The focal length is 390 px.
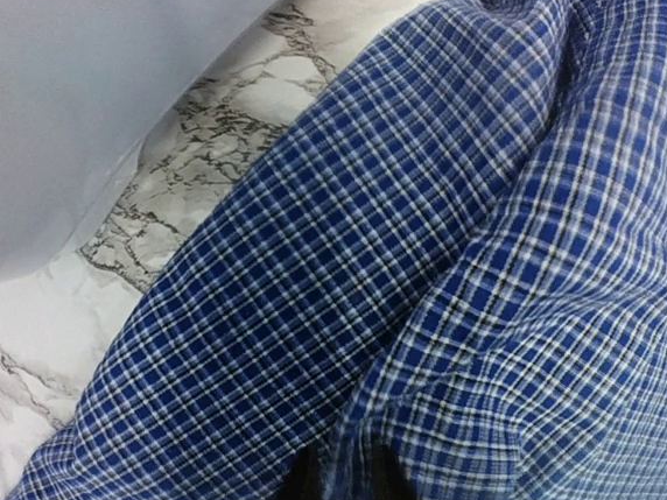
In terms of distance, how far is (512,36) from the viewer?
0.315ft

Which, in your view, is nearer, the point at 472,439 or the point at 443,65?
the point at 472,439

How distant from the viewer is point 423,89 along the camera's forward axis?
0.342ft

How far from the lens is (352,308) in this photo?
4.05 inches

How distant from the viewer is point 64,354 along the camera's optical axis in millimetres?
123

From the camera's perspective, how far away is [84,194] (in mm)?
125

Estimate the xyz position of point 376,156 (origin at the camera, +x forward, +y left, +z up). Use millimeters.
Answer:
(104, -11, 25)

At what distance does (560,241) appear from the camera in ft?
0.284

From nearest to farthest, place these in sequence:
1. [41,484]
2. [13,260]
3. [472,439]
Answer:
1. [472,439]
2. [41,484]
3. [13,260]

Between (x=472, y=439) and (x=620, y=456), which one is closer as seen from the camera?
(x=472, y=439)

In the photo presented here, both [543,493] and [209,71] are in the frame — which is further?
[209,71]

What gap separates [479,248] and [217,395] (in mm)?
79

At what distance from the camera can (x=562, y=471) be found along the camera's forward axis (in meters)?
0.099

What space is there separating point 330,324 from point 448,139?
0.198ft

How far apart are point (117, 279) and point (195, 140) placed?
55 millimetres

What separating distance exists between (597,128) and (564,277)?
4.2cm

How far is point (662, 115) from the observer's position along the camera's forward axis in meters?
0.082

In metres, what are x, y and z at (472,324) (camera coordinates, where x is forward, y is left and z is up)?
(0.090, -0.034, -0.018)

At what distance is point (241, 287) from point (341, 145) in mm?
47

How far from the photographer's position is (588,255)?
0.086 meters

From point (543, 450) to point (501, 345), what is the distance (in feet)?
0.138

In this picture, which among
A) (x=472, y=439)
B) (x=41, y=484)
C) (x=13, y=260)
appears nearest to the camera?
(x=472, y=439)

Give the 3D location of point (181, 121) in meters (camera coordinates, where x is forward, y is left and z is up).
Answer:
(0.125, 0.053, 0.045)
